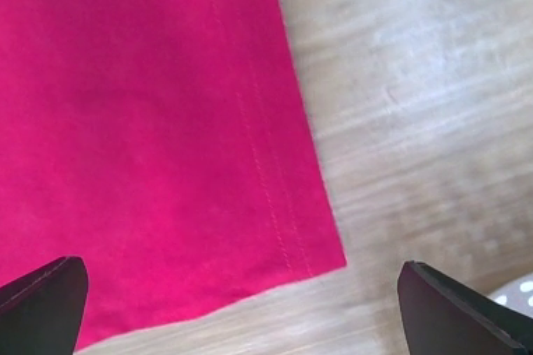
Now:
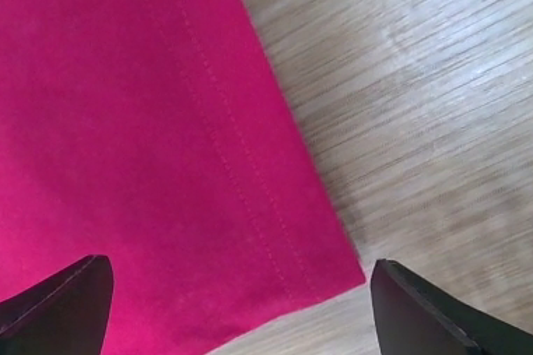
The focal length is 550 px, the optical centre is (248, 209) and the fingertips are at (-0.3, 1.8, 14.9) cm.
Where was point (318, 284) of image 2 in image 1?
[312, 263]
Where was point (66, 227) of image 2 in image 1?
[127, 198]
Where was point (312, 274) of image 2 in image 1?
[309, 255]
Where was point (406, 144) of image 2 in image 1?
[388, 167]
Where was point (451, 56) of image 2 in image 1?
[426, 109]
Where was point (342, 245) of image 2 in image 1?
[333, 236]
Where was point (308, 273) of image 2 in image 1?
[306, 254]
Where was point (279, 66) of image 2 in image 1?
[307, 99]
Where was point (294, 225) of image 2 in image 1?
[301, 217]
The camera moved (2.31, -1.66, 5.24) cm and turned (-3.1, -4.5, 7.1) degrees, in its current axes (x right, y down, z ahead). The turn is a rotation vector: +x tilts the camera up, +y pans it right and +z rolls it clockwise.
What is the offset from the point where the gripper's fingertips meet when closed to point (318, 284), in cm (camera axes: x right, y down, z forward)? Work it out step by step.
In image 1: (312, 263)
Lens distortion: small
With the camera's turn undone = (312, 263) rotated by (3.1, 4.5, -7.1) degrees = (360, 223)
Shift in y = 223 - 284 = -61 px
Pixels from centre = 223 - 209 = 14 px
Depth = (focal length * move down - pixels from centre * move ahead) / shift = (550 * (-1.66) - 14 * 5.24) / (-61) = (-913 - 73.36) / (-61) = -986.36 / (-61) = 16.2 cm
Right of the camera = (x - centre x) * depth / focal length = (318 - 248) * 16.2 / 550 = 2.1 cm
Down from the camera = (y - centre y) * depth / focal length = (284 - 209) * 16.2 / 550 = 2.2 cm
Offset = (right, down, depth) - fingertips = (2.1, 2.2, 16.2) - (-0.3, 1.8, 14.9) = (2.4, 0.4, 1.3) cm
Between the fingers? maybe
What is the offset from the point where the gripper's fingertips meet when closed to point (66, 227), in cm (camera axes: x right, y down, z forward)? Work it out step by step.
In image 1: (127, 198)
Lens distortion: small
With the camera's turn undone = (127, 198) rotated by (3.1, 4.5, -7.1) degrees = (169, 181)
Shift in x = 169 - 66 = 103 px
Pixels from centre = 169 - 248 = -79 px
Depth = (focal length * move right - pixels from centre * move ahead) / shift = (550 * 2.31 - (-79) * 5.24) / 103 = (1270.5 - (-413.96)) / 103 = 1684.46 / 103 = 16.4 cm
Right of the camera = (x - centre x) * depth / focal length = (66 - 248) * 16.4 / 550 = -5.4 cm
Down from the camera = (y - centre y) * depth / focal length = (227 - 209) * 16.4 / 550 = 0.5 cm
Offset = (right, down, depth) - fingertips = (-5.4, 0.5, 16.4) - (-0.3, 1.8, 14.9) = (-5.1, -1.3, 1.5) cm
Between the fingers? no
